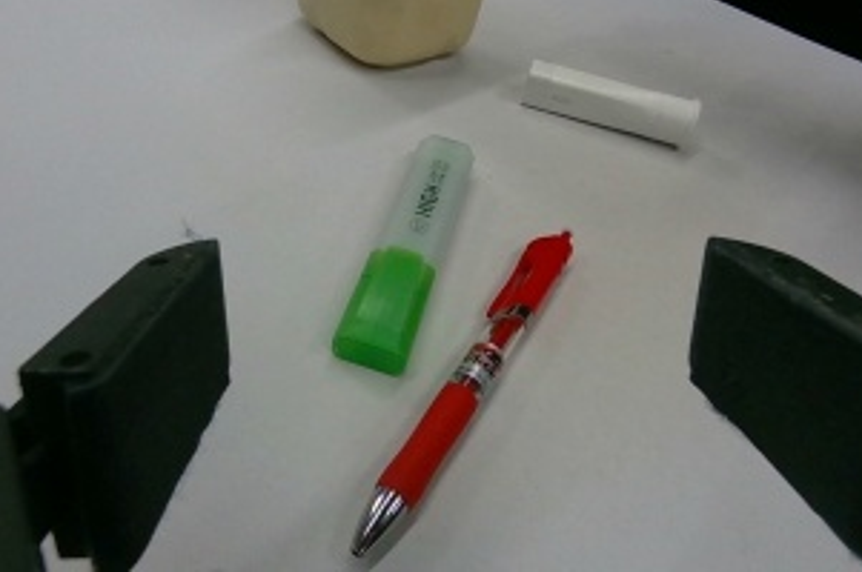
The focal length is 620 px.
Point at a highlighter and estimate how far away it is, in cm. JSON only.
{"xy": [379, 321], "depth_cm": 19.3}
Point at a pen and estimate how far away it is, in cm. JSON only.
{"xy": [402, 484], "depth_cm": 15.8}
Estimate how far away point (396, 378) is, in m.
0.192
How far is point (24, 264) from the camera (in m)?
0.197
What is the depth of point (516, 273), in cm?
22.9
